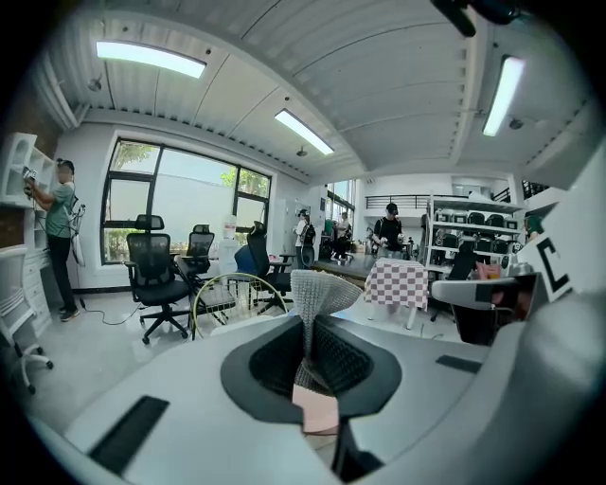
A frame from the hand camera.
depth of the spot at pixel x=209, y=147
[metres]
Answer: ~2.13 m
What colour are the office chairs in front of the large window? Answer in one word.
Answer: Black
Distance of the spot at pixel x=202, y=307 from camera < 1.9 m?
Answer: Yes
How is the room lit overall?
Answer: Brightly, by ceiling lights and windows
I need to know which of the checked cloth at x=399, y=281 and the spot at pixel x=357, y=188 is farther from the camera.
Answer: The spot at pixel x=357, y=188
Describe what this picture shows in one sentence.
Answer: A wide-angle view from a gripper shows its dark jaws around a pale, textured object in a bright workspace with office chairs, shelves, a checked cloth and several people.
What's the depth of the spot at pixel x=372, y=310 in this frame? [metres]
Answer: ~1.71 m
